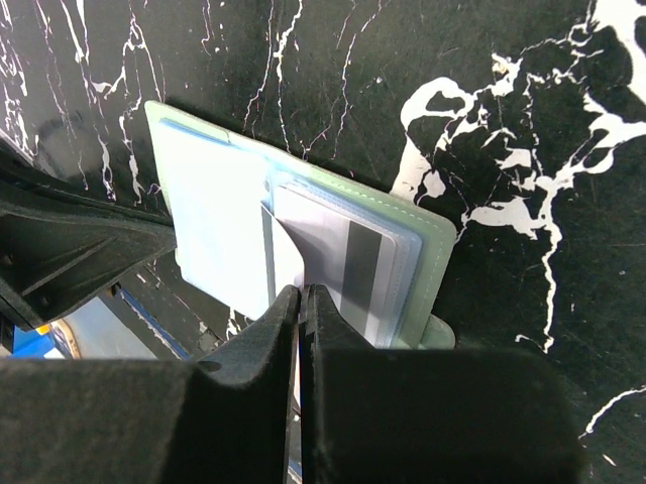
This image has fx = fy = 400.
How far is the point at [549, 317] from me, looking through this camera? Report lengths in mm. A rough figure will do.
120 millimetres
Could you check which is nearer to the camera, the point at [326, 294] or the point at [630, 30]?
the point at [630, 30]
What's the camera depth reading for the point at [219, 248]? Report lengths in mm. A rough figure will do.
208 millimetres
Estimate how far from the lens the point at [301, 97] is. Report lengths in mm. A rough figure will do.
140 millimetres
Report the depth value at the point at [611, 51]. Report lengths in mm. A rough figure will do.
85 millimetres
